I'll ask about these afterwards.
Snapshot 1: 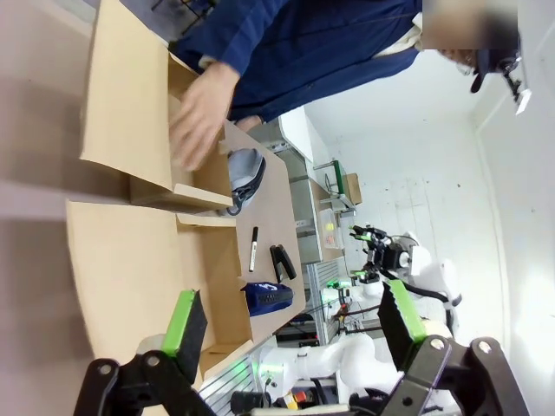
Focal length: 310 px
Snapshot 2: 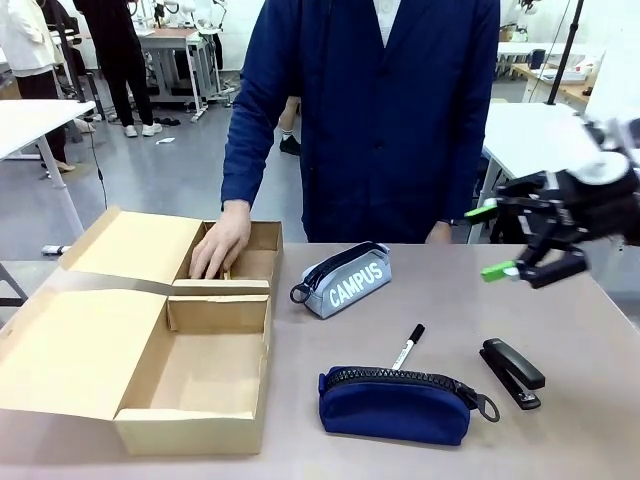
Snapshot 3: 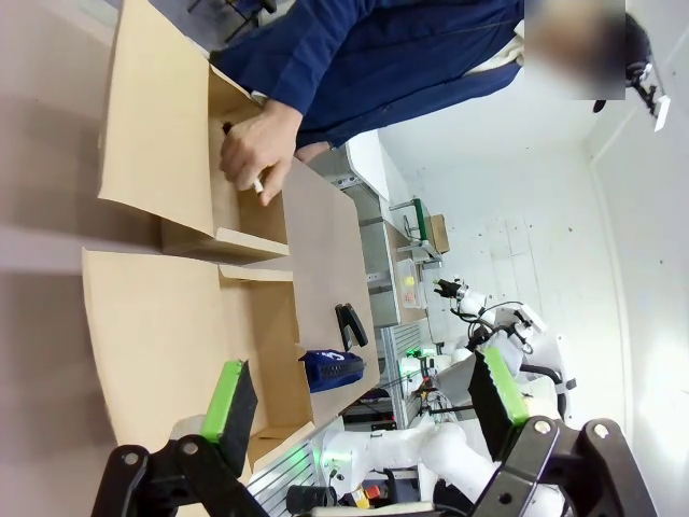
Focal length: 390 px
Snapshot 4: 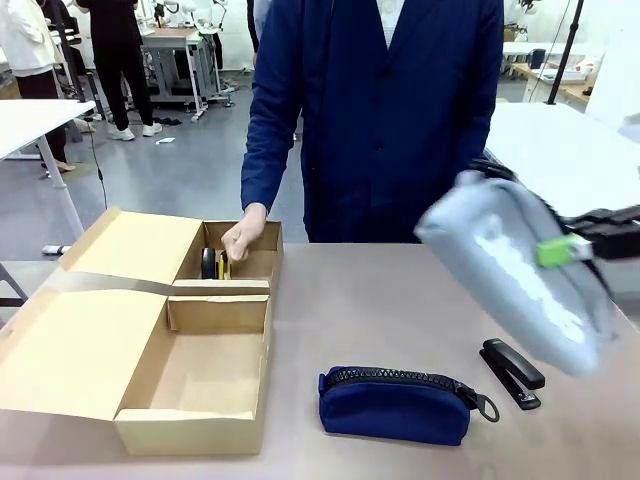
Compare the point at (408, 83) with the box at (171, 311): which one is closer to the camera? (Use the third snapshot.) the box at (171, 311)
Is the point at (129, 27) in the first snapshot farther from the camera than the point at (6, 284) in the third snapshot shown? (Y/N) Y
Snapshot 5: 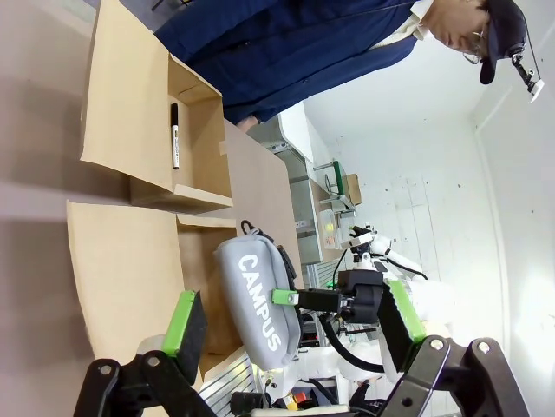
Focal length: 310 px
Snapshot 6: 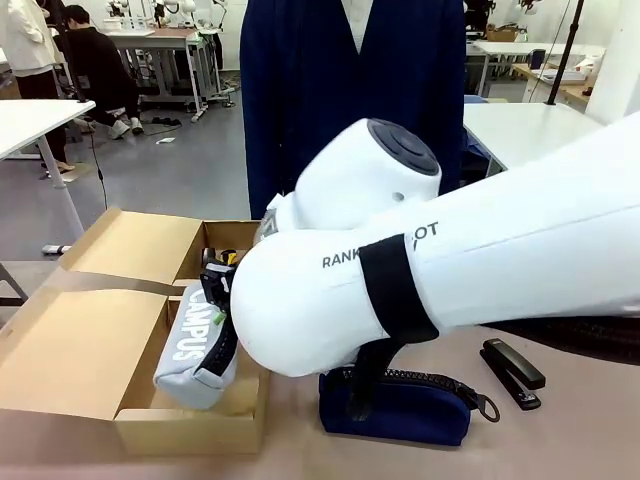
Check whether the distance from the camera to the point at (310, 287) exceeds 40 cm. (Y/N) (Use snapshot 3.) Y
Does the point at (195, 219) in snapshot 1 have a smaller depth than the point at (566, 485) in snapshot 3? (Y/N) N
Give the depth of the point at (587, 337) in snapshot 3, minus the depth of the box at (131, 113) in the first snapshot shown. 247.2 cm
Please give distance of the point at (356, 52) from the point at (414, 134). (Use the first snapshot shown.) 287.2 cm
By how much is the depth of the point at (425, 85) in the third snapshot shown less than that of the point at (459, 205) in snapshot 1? 219.1 cm
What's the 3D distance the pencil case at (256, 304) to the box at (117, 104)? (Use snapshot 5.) 32.2 cm
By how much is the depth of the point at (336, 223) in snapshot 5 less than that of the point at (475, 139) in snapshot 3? 64.9 cm
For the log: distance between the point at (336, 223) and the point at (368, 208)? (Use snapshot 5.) 107.1 cm
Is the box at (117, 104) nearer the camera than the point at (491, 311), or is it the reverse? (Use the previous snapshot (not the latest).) the box at (117, 104)
